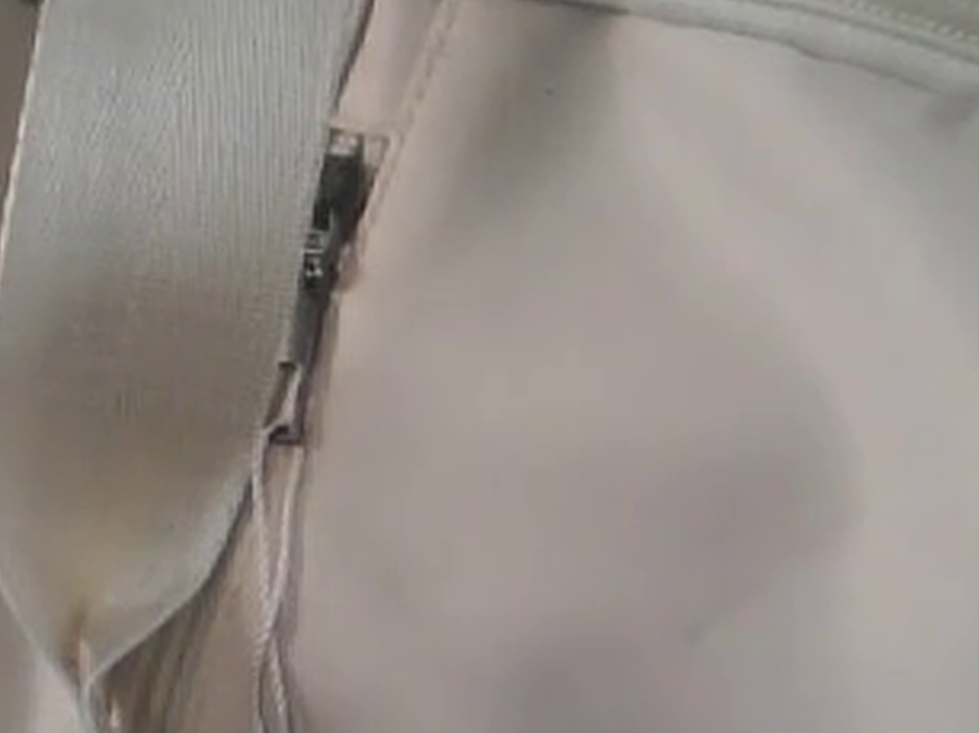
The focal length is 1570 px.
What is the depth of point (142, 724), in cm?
21.8
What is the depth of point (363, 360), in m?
0.208
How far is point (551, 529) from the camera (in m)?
0.195
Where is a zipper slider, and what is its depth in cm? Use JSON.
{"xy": [340, 193], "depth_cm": 21.0}
